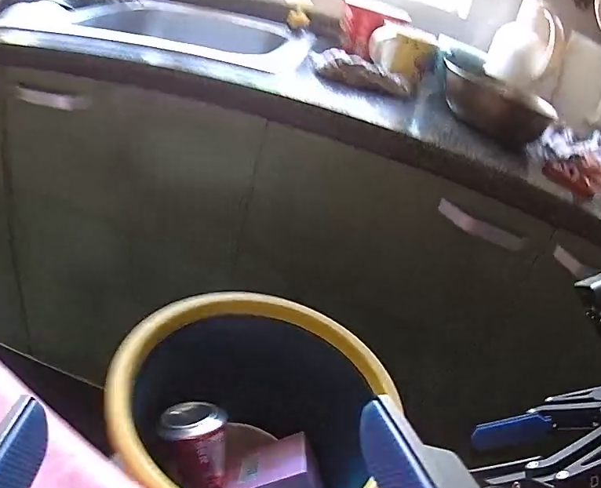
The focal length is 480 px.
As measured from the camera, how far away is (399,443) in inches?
3.71

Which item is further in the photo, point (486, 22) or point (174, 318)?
point (486, 22)

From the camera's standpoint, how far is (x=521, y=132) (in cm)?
65.7

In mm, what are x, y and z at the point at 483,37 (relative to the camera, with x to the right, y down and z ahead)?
(432, -464, 971)

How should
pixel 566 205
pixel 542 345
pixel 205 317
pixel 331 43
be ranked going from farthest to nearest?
pixel 331 43
pixel 542 345
pixel 566 205
pixel 205 317

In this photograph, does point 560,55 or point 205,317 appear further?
point 560,55

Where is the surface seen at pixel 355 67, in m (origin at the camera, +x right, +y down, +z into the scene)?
(0.087, -0.252, 0.661)

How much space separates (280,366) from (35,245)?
21.65 inches

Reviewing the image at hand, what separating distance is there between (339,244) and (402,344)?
200mm

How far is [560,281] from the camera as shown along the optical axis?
2.037 feet

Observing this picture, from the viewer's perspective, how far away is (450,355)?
724 mm

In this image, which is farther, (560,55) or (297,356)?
(560,55)

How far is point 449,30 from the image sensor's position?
3.214 feet

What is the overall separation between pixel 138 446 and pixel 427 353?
0.540 metres

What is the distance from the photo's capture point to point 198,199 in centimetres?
65.4

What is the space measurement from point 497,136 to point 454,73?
0.365ft

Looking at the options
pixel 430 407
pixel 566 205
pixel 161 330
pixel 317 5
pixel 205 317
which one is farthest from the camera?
pixel 317 5

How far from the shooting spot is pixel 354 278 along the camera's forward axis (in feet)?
2.234

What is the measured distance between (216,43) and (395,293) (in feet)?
1.984

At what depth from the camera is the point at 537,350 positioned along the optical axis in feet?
2.253

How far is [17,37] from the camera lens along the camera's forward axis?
573 mm

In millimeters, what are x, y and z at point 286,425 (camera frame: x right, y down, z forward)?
(-9, 181, 461)

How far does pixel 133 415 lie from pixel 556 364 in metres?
0.662
